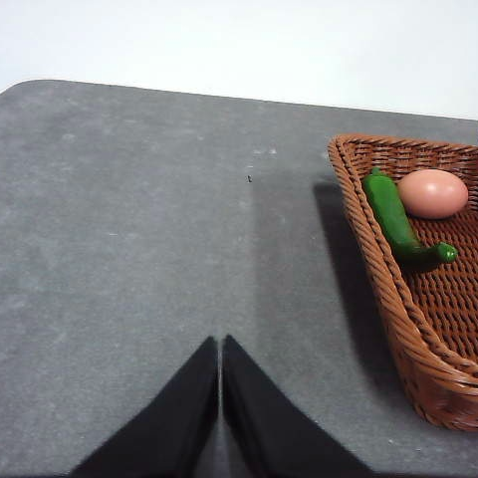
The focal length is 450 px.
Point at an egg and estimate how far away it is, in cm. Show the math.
Pixel: (432, 194)
Opposite edges: (433, 169), (433, 218)
Apparent size = 218 − 169 = 49 px
Actual size ≈ 4.3 cm
Depth = focal length × actual size / apparent size = 450 × 4.3 / 49 = 39.5 cm
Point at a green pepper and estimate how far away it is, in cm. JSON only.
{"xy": [397, 220], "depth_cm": 35.1}
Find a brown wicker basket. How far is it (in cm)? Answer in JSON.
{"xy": [432, 349], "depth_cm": 20.5}
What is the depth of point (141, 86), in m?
0.708
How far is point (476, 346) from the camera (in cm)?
28.7
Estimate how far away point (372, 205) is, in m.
0.372
